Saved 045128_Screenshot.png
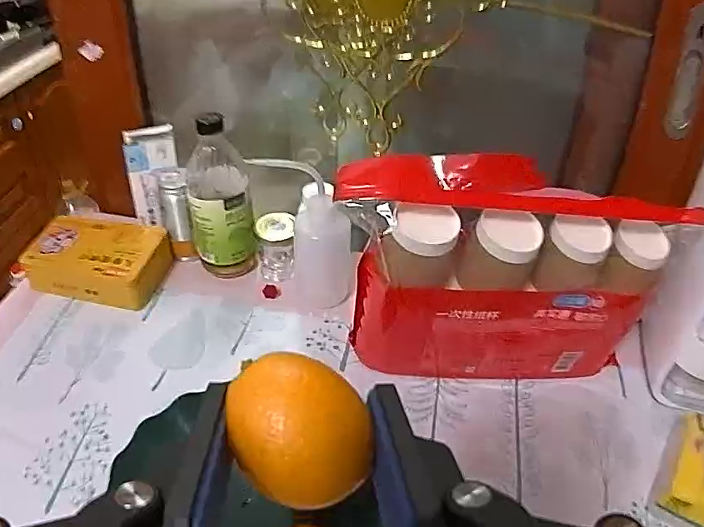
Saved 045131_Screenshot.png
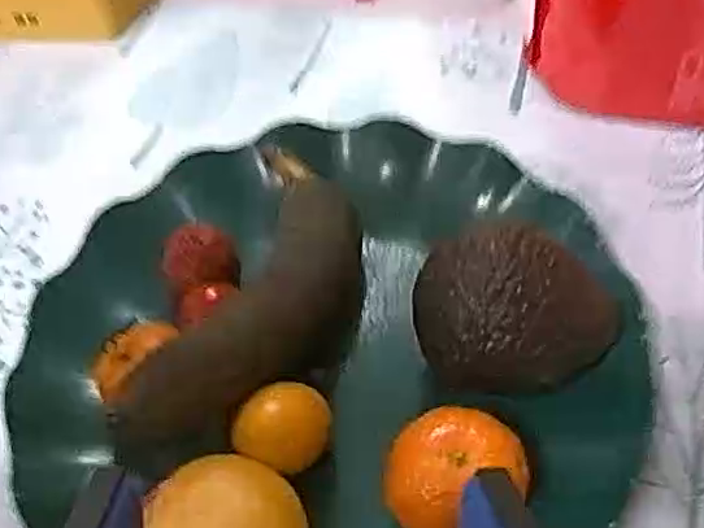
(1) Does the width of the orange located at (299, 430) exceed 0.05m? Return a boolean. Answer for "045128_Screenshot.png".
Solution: false
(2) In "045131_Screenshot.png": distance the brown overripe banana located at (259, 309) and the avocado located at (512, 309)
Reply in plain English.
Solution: Estimated: 0.086m.
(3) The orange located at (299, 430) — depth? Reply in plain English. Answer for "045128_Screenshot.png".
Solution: I'd estimate 0.101m.
